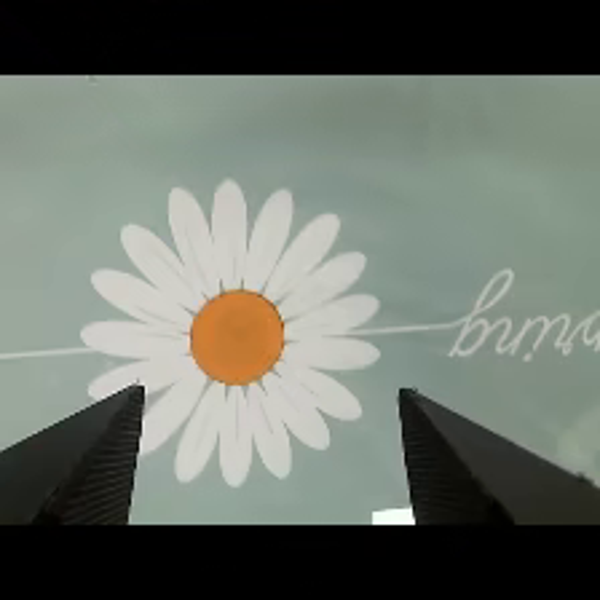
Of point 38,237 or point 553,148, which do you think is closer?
point 38,237

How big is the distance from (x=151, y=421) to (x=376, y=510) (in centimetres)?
10.8

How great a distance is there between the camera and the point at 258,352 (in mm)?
259

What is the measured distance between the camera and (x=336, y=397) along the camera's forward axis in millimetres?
271

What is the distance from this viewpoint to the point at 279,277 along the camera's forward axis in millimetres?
256

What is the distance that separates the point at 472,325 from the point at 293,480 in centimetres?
10.3

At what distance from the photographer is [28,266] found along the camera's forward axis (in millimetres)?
233

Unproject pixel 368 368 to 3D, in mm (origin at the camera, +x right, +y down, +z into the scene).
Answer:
(38, 25, 273)

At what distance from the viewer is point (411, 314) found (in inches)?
10.77

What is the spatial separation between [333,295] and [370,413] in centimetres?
5.5

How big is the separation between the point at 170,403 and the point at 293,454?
0.057 m

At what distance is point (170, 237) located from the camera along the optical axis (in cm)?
24.3

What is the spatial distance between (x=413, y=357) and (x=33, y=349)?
0.505ft

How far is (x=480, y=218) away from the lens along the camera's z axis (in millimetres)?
274

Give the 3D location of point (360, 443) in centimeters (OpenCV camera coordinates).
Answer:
(3.5, 5.7, 27.7)

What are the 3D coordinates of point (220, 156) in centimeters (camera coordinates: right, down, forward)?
(-2.2, -5.8, 24.3)

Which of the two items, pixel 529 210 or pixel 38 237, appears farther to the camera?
pixel 529 210

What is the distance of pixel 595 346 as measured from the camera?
299 mm

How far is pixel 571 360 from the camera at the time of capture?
298 millimetres

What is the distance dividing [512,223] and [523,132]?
0.038 metres
